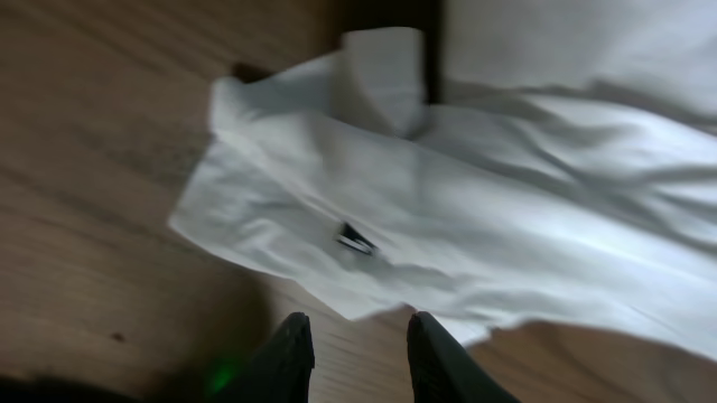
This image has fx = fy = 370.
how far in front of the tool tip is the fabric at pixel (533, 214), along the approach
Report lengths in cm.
The fabric at pixel (533, 214): 7.3 cm.
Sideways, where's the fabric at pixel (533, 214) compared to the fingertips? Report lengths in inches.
3.1 in to the right, more or less.
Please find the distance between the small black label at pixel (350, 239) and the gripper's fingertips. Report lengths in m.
Something like 0.076 m.
